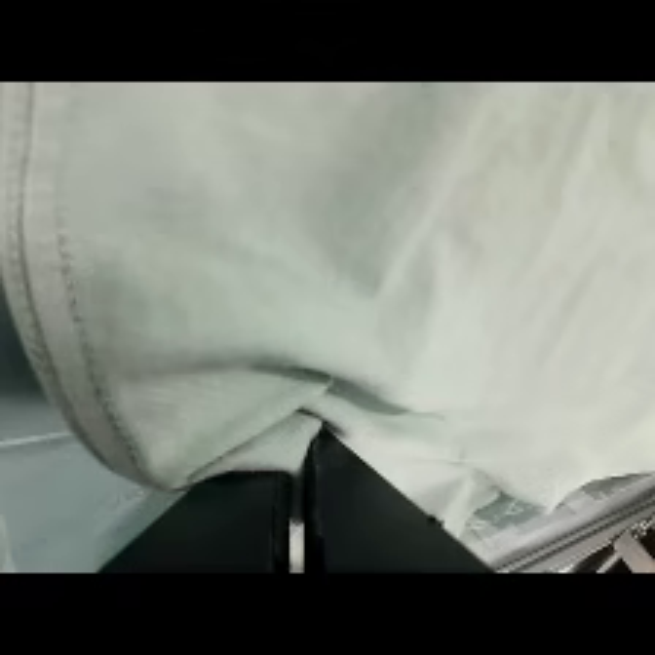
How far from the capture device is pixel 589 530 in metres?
0.535

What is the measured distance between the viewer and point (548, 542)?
19.26 inches

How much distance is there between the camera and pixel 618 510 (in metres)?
0.551
